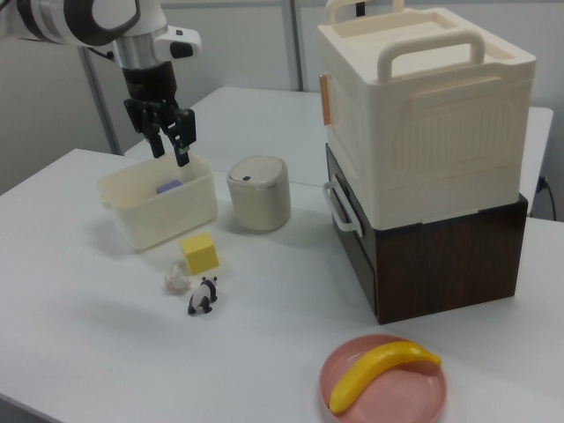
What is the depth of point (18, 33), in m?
0.716
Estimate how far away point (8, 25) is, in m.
0.700
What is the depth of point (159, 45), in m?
0.769
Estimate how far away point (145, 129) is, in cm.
88.5
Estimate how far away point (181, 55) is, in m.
0.787
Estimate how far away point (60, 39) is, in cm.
69.3
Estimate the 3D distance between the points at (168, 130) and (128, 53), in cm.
13.6
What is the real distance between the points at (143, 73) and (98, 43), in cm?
10.7
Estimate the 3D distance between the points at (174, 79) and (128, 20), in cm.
14.0
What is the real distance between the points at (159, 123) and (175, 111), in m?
0.042
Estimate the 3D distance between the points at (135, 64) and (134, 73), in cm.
2.6
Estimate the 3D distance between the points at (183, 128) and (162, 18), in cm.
16.1
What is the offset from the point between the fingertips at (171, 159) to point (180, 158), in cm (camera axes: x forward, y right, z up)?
-3.6, 2.2, -0.1
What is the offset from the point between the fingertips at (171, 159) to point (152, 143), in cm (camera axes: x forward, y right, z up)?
-0.6, -3.2, 2.8
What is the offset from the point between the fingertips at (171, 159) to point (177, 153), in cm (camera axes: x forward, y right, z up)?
-4.1, 1.8, 0.6
